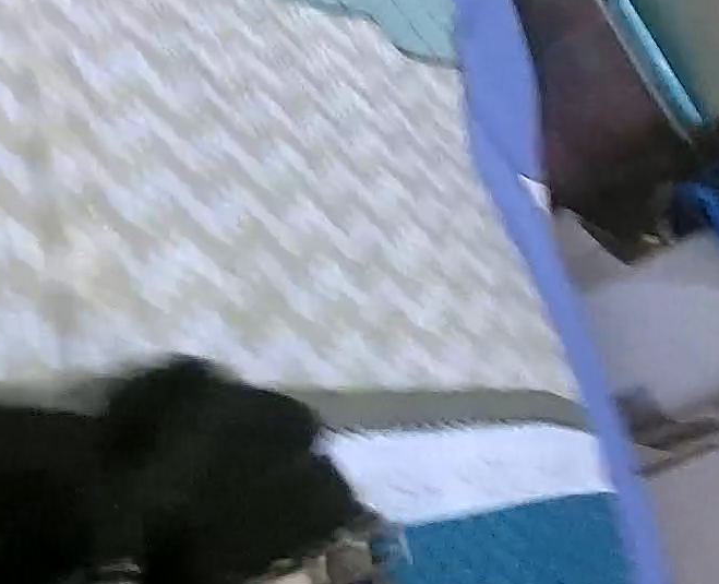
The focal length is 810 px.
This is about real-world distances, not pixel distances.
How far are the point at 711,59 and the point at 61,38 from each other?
491mm

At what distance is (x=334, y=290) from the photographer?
353 mm

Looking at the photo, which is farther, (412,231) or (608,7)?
(608,7)

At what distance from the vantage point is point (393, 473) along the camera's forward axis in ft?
1.011

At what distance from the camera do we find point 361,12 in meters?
0.536

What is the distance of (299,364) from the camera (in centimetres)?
31.1

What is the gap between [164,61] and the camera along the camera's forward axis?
0.356 metres

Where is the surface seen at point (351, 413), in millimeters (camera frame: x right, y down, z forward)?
(-3, 47, 314)

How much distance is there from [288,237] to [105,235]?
0.324 ft

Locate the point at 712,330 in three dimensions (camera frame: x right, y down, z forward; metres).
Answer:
(0.260, 0.021, 0.559)

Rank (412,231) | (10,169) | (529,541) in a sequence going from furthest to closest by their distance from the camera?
(412,231) > (529,541) > (10,169)

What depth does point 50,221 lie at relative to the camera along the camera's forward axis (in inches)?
10.07

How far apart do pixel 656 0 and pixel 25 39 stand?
514 mm

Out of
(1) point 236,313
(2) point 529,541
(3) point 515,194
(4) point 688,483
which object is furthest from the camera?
(4) point 688,483

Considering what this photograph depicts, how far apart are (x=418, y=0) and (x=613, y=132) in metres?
0.188

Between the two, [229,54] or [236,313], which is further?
[229,54]

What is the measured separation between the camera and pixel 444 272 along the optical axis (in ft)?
1.397

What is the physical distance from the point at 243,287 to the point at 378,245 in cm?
10.3

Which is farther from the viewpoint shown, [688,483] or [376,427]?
[688,483]

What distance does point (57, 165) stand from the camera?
272 mm

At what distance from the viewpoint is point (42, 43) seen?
0.300 metres

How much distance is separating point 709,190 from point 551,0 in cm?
21.2

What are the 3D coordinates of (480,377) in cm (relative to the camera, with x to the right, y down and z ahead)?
(5.9, 4.0, 39.1)
